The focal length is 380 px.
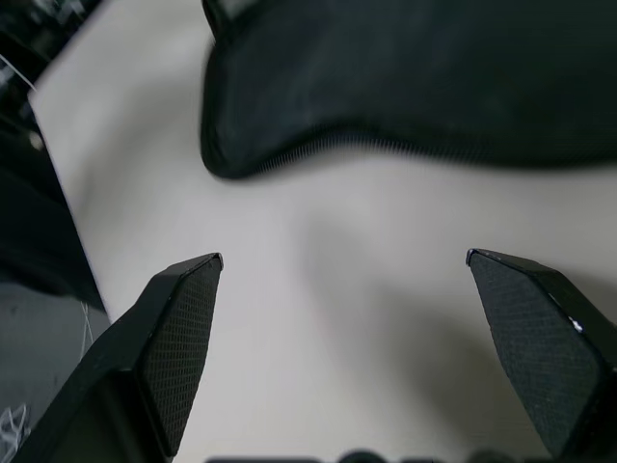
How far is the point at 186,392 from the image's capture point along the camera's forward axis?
7.5cm

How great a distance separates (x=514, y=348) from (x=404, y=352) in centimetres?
3.7

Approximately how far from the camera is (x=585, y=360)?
2.37 inches

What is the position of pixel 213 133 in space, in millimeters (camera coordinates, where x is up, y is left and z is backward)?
(54, 49, -209)

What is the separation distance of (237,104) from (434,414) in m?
0.176

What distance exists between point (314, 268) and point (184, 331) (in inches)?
2.83

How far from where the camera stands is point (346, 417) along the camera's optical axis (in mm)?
114

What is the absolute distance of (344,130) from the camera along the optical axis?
0.529 feet

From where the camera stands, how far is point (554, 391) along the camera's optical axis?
0.222 ft

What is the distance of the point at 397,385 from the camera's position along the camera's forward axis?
110 mm

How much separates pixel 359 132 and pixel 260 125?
5.8 centimetres

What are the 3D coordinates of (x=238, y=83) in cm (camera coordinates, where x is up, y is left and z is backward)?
(8.4, 3.7, -21.7)

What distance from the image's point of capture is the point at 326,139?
0.540 feet

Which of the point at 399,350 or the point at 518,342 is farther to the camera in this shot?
the point at 399,350

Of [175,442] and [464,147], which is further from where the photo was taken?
[464,147]

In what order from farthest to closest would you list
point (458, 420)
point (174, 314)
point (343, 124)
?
point (343, 124), point (458, 420), point (174, 314)

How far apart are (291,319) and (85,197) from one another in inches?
7.62

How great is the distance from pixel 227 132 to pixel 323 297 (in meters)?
0.114

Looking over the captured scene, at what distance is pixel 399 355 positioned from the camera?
113mm

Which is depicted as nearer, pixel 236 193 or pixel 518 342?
pixel 518 342

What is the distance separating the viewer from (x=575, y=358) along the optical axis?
62 mm

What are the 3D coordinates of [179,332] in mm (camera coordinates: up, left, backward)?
(-19, 24, -72)

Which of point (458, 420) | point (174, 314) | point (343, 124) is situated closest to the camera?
point (174, 314)
